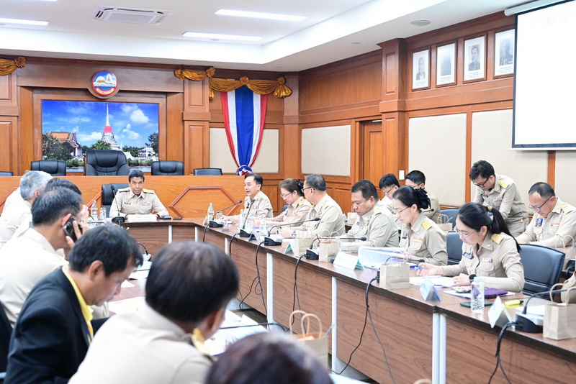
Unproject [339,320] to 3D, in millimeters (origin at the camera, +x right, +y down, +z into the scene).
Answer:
(303, 756, 3539)

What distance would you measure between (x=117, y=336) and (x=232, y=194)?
701 cm

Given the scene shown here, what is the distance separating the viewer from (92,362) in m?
1.16

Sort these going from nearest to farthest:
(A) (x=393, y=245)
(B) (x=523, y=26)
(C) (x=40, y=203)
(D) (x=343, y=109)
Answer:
1. (C) (x=40, y=203)
2. (A) (x=393, y=245)
3. (B) (x=523, y=26)
4. (D) (x=343, y=109)

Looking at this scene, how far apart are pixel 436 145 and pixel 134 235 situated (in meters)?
3.79

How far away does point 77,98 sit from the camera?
9.62 metres

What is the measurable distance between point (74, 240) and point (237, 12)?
5826 millimetres

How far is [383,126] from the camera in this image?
323 inches

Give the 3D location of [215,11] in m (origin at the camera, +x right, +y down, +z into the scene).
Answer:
(-0.90, -2.26, 7.50)

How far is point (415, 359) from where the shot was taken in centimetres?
286

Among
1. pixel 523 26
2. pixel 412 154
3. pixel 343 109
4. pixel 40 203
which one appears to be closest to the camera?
pixel 40 203

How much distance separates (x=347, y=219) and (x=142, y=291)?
3.70m

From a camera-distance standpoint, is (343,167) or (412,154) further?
(343,167)

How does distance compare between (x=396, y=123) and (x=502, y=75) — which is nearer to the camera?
(x=502, y=75)

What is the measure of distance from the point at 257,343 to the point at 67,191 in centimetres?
171

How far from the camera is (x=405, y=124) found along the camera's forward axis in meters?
7.98

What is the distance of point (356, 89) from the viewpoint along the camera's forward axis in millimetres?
9141

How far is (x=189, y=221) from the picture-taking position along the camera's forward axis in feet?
21.2

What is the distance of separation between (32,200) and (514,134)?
466 cm

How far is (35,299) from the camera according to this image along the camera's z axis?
1597 mm

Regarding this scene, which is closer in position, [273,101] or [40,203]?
[40,203]

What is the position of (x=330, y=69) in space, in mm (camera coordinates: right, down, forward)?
(698, -2001, 9805)

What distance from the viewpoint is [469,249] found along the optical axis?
11.0ft
